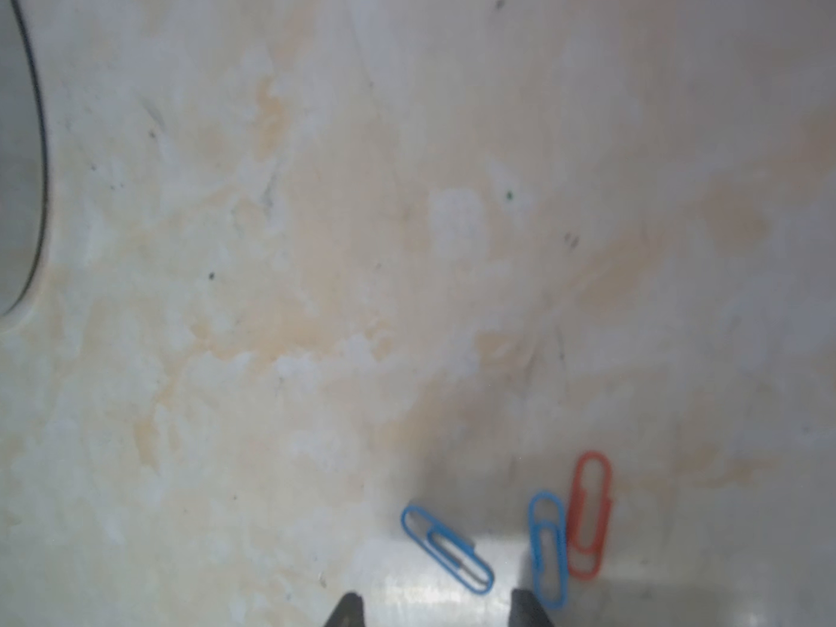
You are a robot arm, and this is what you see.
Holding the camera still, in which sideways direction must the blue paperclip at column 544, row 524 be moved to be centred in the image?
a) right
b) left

b

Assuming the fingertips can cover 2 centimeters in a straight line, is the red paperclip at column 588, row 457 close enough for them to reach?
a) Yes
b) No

b

